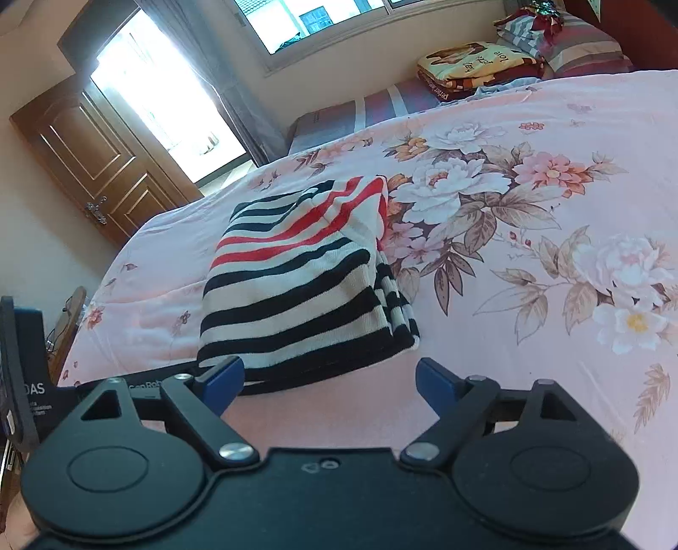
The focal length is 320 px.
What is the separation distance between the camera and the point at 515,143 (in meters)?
0.34

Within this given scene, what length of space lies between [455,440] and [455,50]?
1.86m

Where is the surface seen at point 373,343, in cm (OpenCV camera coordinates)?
(3.2, 4.2, 23.7)

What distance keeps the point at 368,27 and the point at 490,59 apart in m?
0.79

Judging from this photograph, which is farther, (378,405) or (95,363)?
(95,363)

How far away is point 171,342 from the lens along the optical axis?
0.40m

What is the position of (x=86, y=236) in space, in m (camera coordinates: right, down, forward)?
(-1.630, -0.345, 1.613)

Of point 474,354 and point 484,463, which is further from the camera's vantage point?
point 474,354

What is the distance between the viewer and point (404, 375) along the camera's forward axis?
23.0 centimetres

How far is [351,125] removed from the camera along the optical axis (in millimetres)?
1358

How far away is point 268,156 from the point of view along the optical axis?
1.83 meters

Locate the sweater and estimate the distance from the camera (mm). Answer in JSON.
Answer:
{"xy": [297, 288], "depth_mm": 283}

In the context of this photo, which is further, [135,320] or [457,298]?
[135,320]

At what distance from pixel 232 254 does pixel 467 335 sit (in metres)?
0.26

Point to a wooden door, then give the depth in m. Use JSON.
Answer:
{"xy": [98, 169], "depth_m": 1.611}

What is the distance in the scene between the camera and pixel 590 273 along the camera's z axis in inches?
7.62

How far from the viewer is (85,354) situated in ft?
1.56

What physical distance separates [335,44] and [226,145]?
2.12m

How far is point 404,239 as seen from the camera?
0.32 metres
